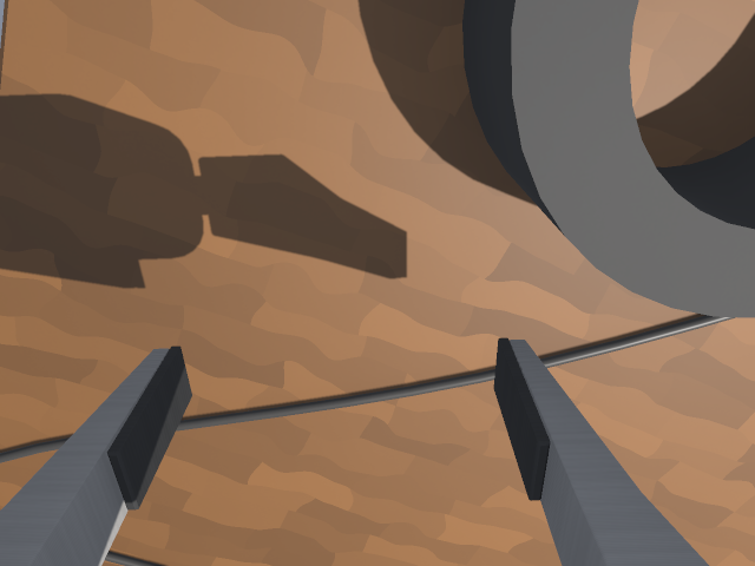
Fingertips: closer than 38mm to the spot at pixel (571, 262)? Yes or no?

No

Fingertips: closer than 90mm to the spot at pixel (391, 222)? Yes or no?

Yes

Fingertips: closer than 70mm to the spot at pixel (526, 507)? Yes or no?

No

